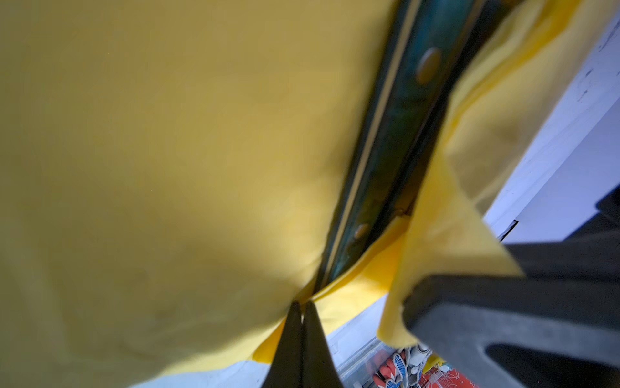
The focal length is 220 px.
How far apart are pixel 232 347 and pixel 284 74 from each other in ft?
0.298

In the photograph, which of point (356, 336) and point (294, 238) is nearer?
point (294, 238)

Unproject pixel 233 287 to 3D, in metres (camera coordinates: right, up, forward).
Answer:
(-0.021, -0.027, 0.064)

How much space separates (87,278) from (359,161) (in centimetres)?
6.5

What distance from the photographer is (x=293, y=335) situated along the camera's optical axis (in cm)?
7.4

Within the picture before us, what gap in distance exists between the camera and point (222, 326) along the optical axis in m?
0.072

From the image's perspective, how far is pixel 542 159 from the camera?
25.9 centimetres

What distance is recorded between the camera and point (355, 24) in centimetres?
4.2

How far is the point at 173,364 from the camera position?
0.226 feet

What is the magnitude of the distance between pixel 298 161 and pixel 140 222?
3.4 centimetres

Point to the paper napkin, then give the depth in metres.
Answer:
(168, 134), 0.036 metres

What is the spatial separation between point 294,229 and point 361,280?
0.041 metres

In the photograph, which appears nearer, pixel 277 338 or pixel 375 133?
pixel 375 133

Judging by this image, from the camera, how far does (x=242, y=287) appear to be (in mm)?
66

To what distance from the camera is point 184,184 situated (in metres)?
0.041

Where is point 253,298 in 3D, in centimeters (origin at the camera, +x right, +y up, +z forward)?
(-1.7, -3.4, 7.3)

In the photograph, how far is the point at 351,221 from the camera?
0.071 metres

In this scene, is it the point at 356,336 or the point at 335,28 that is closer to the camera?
the point at 335,28
